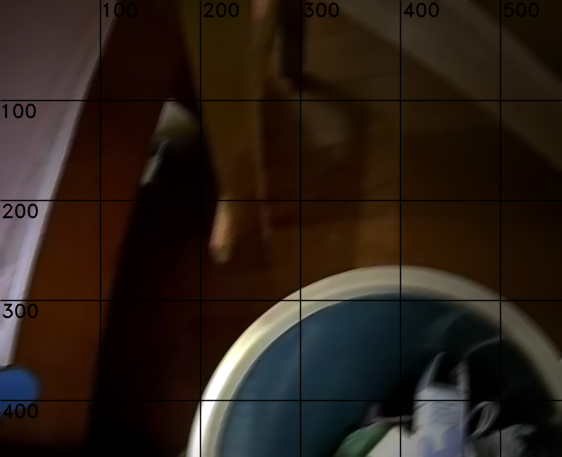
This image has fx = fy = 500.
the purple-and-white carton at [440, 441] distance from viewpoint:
13.2 inches
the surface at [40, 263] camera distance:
18.4 inches
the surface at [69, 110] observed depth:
20.2 inches
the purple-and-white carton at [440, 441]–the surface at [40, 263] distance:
16.1 inches
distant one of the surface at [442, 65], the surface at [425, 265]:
the surface at [425, 265]
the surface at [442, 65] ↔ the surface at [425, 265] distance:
13.7 inches
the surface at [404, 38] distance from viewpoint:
8.5 inches
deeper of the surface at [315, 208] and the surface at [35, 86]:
the surface at [315, 208]
